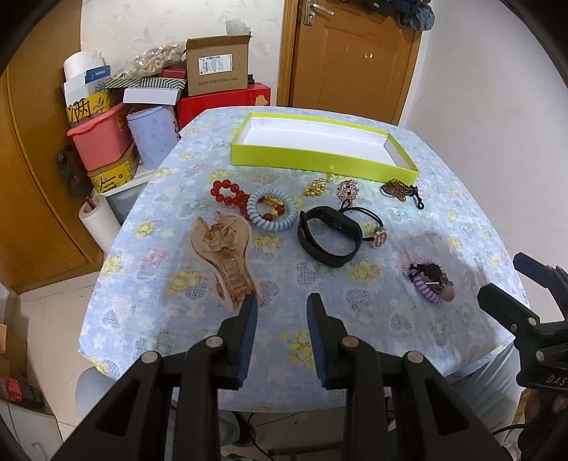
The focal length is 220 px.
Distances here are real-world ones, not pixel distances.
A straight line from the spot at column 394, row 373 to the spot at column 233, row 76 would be ninety-six centimetres long.
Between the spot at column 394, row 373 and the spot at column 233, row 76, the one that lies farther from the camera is the spot at column 233, row 76.
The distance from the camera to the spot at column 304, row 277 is eighteen centimetres.
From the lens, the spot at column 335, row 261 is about nineteen centimetres away.
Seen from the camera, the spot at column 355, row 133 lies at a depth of thirty-seven centimetres.
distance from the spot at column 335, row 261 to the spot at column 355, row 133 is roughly thirty-one centimetres
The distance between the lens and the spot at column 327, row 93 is ninety-five centimetres.
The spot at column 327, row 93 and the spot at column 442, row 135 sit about eighty centimetres from each other.
